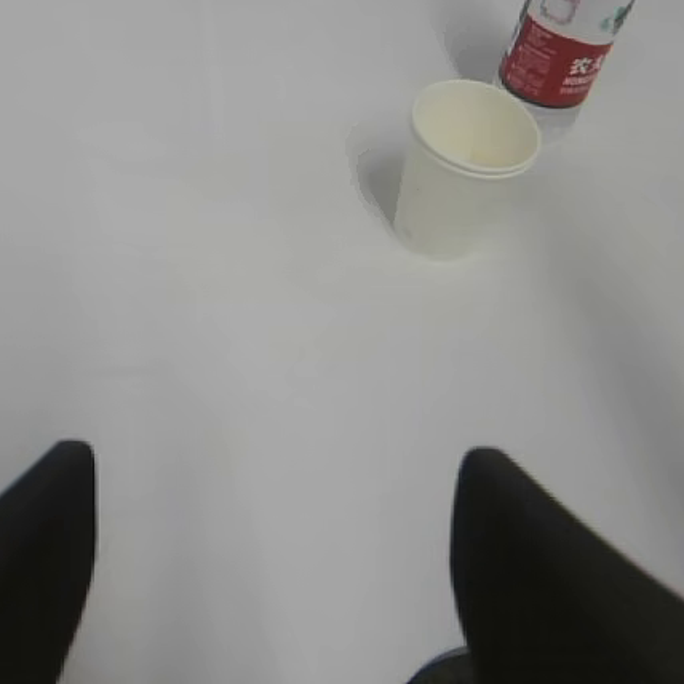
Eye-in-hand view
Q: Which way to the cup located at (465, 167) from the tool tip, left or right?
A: Right.
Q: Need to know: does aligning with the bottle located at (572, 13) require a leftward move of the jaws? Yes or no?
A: No.
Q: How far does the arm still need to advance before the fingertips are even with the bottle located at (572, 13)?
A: 15.7 inches.
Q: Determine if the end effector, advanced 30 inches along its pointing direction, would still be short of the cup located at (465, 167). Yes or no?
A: No.
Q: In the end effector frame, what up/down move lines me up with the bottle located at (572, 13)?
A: Up by 1.9 inches.
